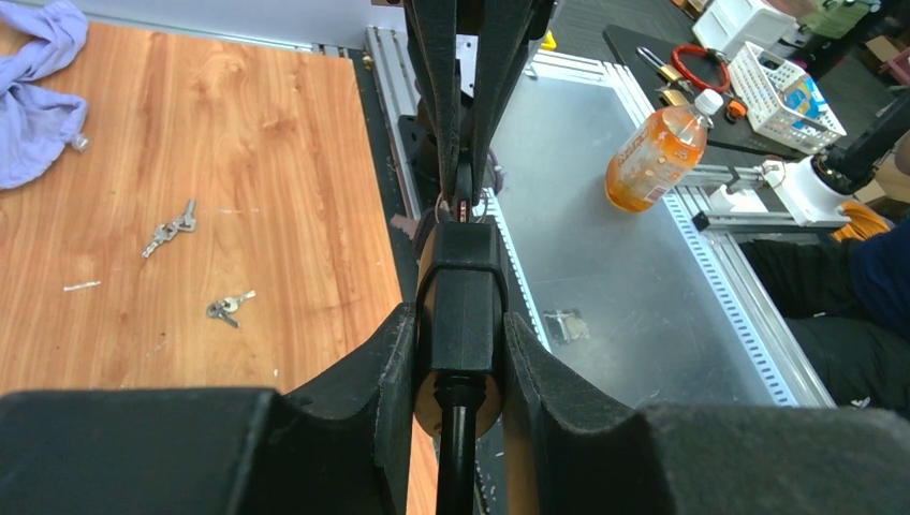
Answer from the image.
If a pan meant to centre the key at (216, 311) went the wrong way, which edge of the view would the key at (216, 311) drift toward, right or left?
left
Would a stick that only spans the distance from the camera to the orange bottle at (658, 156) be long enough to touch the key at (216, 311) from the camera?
yes
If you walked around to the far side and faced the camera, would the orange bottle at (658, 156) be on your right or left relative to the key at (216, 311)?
left
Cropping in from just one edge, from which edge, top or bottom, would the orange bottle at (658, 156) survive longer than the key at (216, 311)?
bottom
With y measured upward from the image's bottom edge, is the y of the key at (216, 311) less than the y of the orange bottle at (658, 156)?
yes
